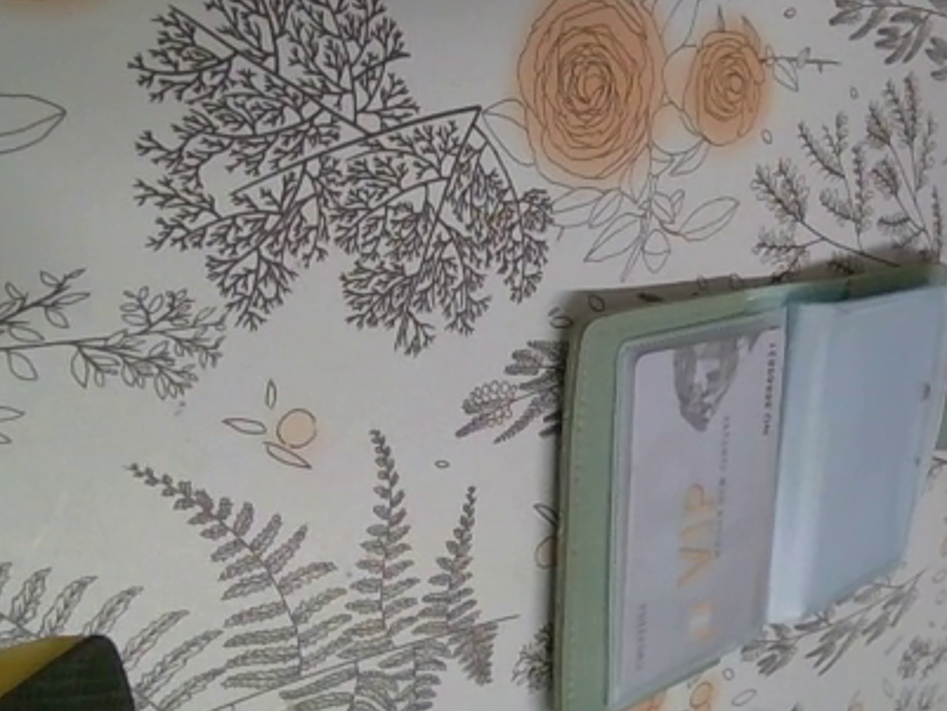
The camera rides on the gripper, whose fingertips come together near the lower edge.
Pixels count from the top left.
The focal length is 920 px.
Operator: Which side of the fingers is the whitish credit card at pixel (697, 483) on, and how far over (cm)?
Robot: Right: 3.3 cm
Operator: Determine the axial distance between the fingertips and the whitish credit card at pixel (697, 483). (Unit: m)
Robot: Approximately 0.119 m
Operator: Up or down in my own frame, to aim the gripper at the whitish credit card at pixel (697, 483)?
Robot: Down
